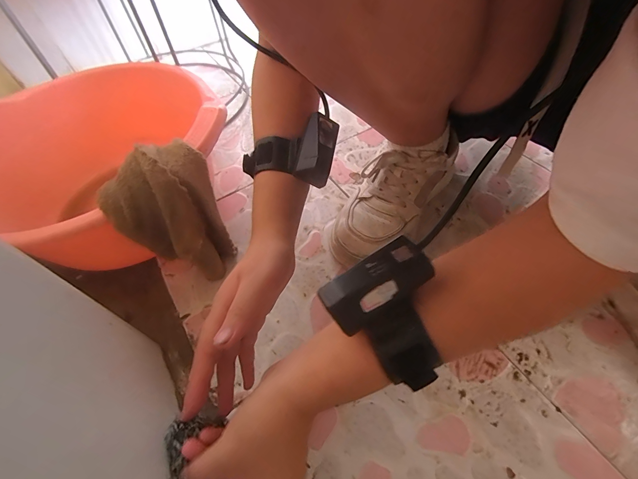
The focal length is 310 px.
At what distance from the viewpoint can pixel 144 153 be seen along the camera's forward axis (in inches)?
12.07

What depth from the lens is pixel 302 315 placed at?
385 mm

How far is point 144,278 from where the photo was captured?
428 millimetres

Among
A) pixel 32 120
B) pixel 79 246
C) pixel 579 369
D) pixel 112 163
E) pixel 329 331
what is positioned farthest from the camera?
pixel 112 163

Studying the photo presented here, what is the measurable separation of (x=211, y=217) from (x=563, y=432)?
42.7 cm

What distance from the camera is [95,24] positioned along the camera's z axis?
0.72 metres

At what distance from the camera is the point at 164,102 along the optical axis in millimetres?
545

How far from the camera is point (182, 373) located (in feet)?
1.16

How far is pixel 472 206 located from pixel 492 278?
1.005 ft

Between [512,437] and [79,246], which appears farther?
[79,246]

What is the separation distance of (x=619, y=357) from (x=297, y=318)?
359 millimetres

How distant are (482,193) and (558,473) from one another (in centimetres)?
35.1

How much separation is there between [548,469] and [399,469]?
0.14 m

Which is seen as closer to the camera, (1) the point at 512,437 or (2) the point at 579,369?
(1) the point at 512,437

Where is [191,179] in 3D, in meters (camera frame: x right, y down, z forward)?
(-0.136, -0.064, 0.330)

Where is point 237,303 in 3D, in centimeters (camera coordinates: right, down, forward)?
(-6.2, 4.8, 23.3)

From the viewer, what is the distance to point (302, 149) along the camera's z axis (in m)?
0.29

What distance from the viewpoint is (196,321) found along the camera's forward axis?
0.39 metres

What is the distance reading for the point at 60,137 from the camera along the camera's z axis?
0.47 m

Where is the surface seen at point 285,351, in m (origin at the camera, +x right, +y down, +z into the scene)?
(-0.040, 0.131, 0.362)

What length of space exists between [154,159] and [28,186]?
1.050 feet

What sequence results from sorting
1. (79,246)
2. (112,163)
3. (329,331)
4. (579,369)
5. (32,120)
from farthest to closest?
(112,163) > (32,120) > (79,246) > (579,369) > (329,331)

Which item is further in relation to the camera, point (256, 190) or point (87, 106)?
point (87, 106)
